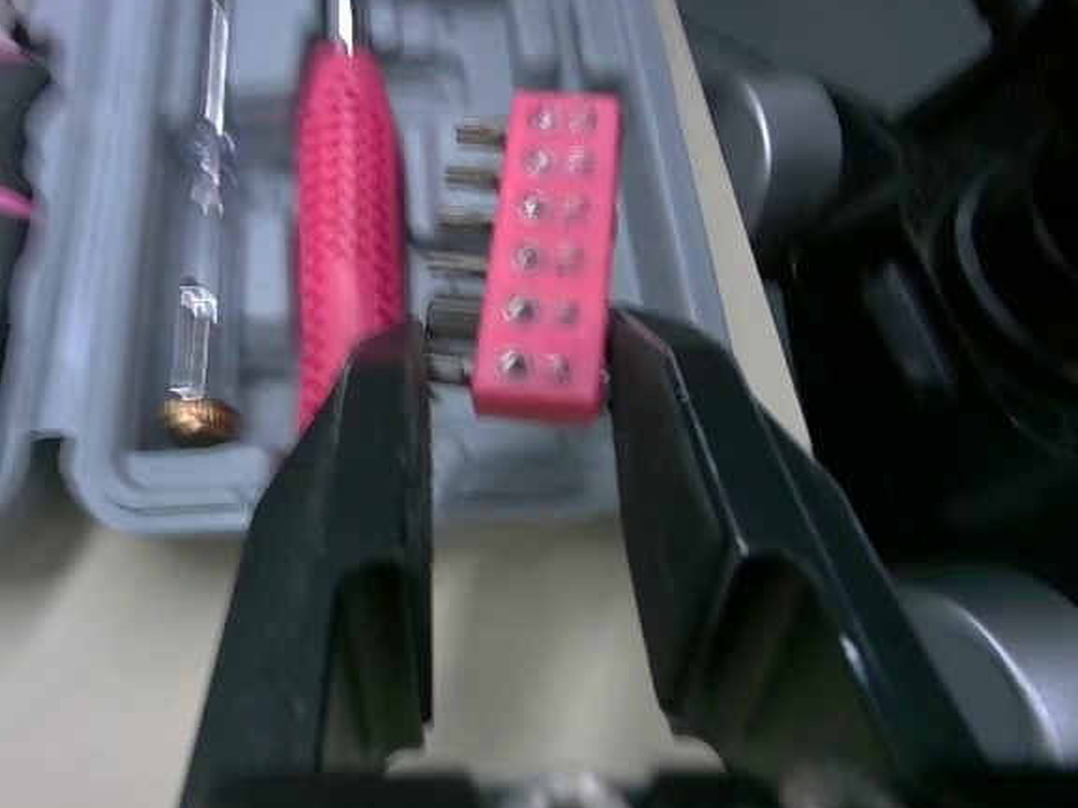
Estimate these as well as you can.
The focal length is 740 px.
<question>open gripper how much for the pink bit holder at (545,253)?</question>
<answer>0.6 in</answer>
